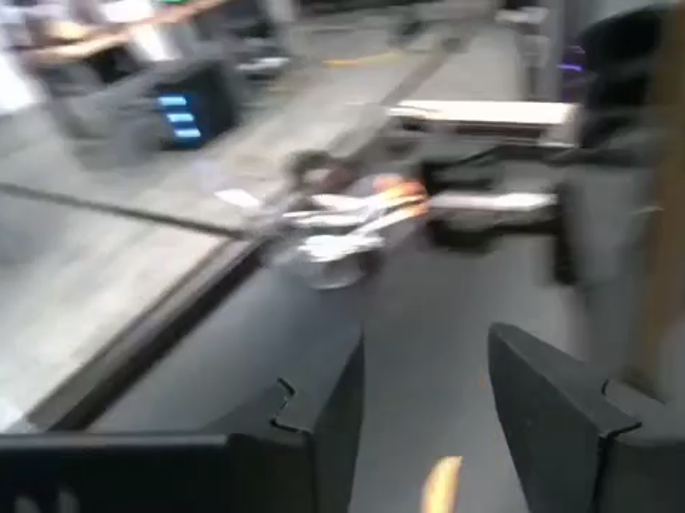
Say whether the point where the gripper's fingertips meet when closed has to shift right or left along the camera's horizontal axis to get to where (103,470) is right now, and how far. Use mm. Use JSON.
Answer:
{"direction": "left", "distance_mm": 39}

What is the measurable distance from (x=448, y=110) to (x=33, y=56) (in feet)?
11.030

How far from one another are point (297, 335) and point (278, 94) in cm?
385.6

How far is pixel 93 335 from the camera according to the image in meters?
1.999

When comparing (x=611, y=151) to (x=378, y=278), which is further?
(x=378, y=278)

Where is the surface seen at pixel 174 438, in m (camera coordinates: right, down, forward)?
(-0.013, 0.014, 0.037)

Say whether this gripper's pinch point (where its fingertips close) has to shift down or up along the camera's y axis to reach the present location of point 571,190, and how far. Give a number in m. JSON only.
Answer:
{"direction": "up", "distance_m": 0.045}

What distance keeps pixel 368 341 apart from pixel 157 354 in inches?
9.22

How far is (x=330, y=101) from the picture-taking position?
3.592m

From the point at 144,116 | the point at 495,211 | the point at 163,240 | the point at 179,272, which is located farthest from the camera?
the point at 144,116

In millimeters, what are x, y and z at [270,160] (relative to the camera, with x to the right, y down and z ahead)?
(-447, -608, 2978)

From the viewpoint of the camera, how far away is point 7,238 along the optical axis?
2818mm

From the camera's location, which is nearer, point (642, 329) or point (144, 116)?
point (642, 329)

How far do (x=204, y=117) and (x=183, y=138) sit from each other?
0.263 meters

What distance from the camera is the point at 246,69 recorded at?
409.1cm

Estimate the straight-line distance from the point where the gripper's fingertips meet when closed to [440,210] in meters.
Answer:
0.119

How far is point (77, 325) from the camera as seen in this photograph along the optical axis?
208.7cm

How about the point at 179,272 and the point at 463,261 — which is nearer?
the point at 463,261

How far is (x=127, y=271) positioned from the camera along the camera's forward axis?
2.342 meters

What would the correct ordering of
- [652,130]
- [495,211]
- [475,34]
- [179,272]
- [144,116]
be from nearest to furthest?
[652,130] < [495,211] < [179,272] < [144,116] < [475,34]

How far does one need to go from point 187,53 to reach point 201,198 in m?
1.434

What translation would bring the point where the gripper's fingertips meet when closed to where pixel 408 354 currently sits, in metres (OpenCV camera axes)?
(0.041, 0.069, 0.311)

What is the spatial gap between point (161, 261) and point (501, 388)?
2416 mm

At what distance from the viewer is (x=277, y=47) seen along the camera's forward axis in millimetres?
4388

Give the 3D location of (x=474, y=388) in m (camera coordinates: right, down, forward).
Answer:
(0.109, 0.109, 0.371)

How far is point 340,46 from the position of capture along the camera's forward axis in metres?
4.614

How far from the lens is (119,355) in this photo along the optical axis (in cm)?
50.0
